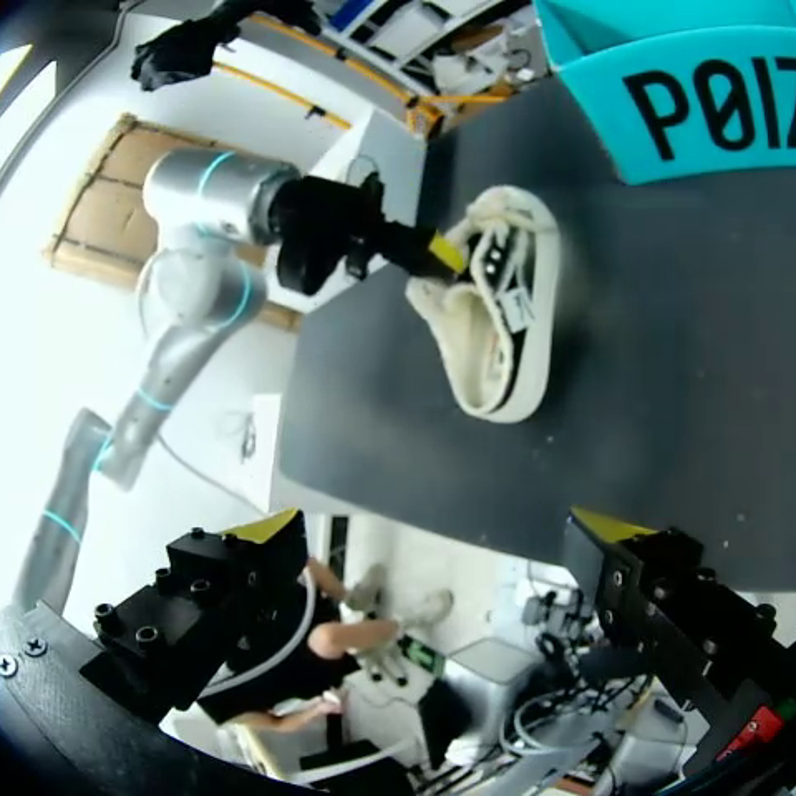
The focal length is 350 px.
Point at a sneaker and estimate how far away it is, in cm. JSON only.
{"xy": [514, 247], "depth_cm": 29.5}
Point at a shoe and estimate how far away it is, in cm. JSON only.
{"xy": [430, 612], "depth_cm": 118.9}
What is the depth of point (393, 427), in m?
0.46
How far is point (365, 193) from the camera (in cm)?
26.8
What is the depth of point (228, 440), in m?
1.35
